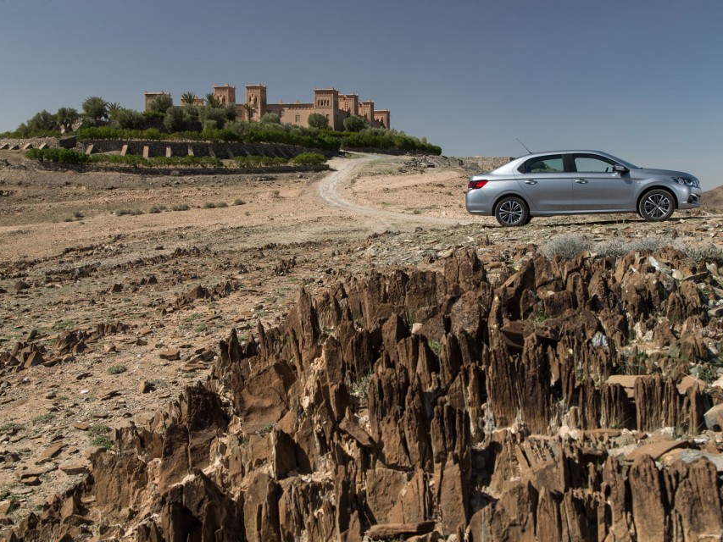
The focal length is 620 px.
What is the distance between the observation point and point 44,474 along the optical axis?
13.8ft

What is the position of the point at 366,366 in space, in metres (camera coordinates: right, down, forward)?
(0.04, 0.66, 4.31)

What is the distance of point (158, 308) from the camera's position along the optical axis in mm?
8533

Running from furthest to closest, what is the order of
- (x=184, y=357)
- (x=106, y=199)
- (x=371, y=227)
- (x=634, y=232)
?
1. (x=106, y=199)
2. (x=371, y=227)
3. (x=634, y=232)
4. (x=184, y=357)

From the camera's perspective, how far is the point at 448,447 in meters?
3.31

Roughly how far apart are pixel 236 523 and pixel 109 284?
9105 millimetres

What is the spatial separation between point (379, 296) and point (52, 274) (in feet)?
32.9

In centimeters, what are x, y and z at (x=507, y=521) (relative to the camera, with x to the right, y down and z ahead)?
(63, 108, 268)

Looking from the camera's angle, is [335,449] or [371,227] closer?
[335,449]

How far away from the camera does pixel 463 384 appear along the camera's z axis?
3.74m

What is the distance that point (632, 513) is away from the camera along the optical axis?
268 cm

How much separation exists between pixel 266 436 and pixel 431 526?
3.73 ft

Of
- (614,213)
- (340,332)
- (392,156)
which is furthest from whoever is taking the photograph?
(392,156)

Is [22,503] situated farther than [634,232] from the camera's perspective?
No

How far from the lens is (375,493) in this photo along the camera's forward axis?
3.11 m

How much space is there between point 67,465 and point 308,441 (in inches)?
74.3

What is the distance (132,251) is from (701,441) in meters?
15.3

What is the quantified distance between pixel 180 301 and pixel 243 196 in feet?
74.4

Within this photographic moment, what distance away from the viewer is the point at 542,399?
3508 mm

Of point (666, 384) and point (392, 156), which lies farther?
point (392, 156)

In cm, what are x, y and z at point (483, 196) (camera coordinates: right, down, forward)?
(241, -148, 1223)

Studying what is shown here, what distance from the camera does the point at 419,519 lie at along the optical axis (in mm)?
2972

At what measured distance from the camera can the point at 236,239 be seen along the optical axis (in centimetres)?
1701
